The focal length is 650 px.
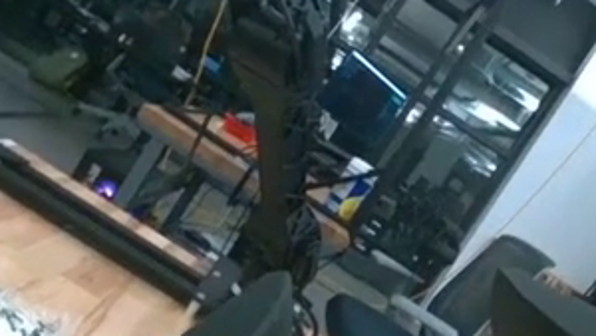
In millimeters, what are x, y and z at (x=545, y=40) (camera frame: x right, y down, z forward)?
(1751, -897, 4451)

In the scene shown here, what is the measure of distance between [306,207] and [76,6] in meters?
3.86

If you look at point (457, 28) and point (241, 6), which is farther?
point (457, 28)

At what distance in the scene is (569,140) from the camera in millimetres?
4379

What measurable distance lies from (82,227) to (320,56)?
0.38 meters

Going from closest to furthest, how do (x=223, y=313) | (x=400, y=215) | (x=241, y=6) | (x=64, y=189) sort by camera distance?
(x=223, y=313) < (x=241, y=6) < (x=64, y=189) < (x=400, y=215)

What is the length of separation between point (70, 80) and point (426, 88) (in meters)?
2.31

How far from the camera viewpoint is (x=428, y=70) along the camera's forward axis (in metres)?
4.32

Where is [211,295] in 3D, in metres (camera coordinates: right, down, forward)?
(-0.099, 0.148, 0.751)

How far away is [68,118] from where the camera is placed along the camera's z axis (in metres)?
4.41

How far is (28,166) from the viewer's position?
2.678 feet

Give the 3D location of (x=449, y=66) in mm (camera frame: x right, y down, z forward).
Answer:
(1024, -677, 4276)

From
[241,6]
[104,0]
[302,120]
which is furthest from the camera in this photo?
[104,0]

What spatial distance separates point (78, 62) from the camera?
4.23 meters

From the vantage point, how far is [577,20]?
174.76 inches

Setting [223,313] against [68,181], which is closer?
[223,313]

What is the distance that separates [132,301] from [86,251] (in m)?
0.09

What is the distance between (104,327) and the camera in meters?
0.59

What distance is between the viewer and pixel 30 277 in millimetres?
604

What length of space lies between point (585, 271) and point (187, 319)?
4.24 meters

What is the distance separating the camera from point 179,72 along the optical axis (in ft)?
13.84

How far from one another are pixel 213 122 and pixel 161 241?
5.183ft

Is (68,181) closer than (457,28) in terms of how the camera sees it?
Yes
